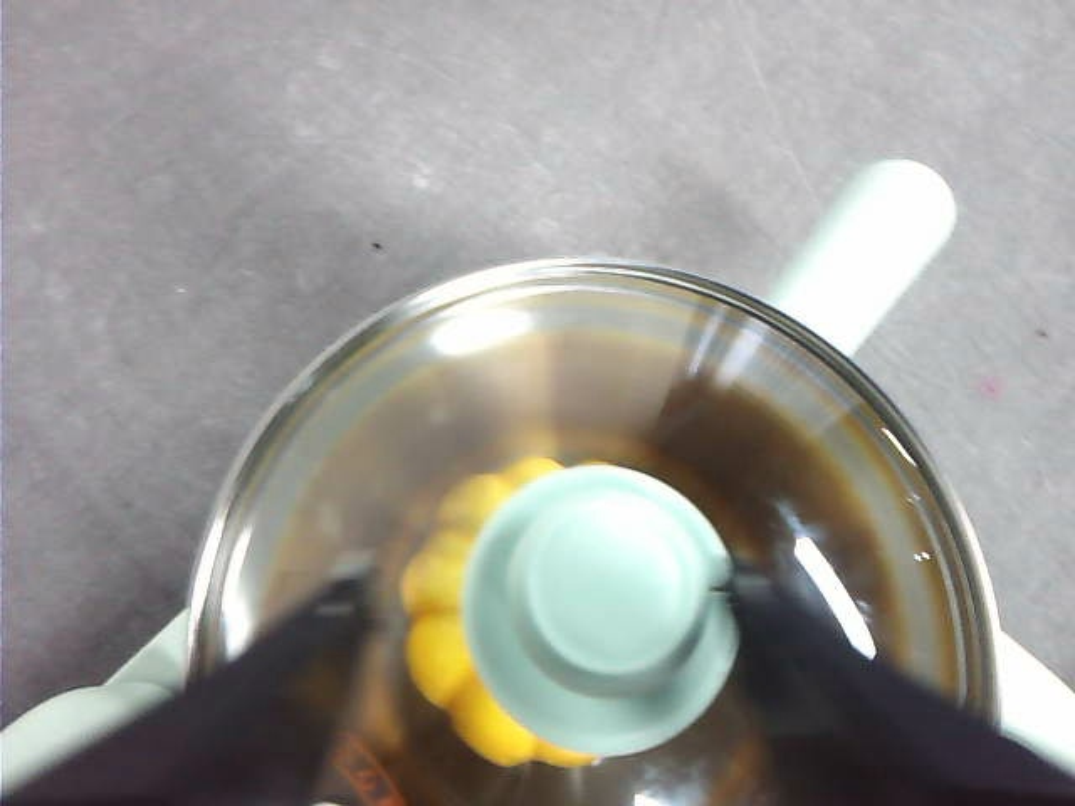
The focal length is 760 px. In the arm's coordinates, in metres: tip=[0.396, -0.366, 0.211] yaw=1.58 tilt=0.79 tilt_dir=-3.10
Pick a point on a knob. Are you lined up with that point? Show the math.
Knob: pixel (603, 605)
Going straight down, the gripper lands at: (556, 587)
Error right in the image ≈ 0.007 m
Error up in the image ≈ -0.005 m
Image right, in the arm's axes = (cos(yaw), sin(yaw)) = (cos(1.58), sin(1.58)) = (-0.009, 1.000)
Image up, in the arm's axes = (-sin(yaw), cos(yaw)) = (-1.000, -0.009)
Move = error right * image right + error up * image up = 0.007 * (-0.009, 1.000) + (-0.005) * (-1.000, -0.009) = (0.005, 0.007) m
Target = tip + move = (0.396, -0.366) + (0.005, 0.007) = (0.401, -0.359) m
Length of the move = sqrt(0.005^2 + 0.007^2) = 0.009 m
Lined up (within 0.02 m)? 0.009 < 0.02, so yes
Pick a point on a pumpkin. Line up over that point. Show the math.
Pumpkin: pixel (439, 647)
Going straight down, the gripper lands at: (556, 587)
Error right in the image ≈ -0.025 m
Error up in the image ≈ -0.005 m
Image right, in the arm's axes = (cos(yaw), sin(yaw)) = (cos(1.58), sin(1.58)) = (-0.009, 1.000)
Image up, in the arm's axes = (-sin(yaw), cos(yaw)) = (-1.000, -0.009)
Move = error right * image right + error up * image up = -0.025 * (-0.009, 1.000) + (-0.005) * (-1.000, -0.009) = (0.005, -0.025) m
Target = tip + move = (0.396, -0.366) + (0.005, -0.025) = (0.401, -0.391) m
Length of the move = sqrt(0.005^2 + (-0.025)^2) = 0.025 m
Lined up already (within 0.02 m)? 0.025 >= 0.02, so no
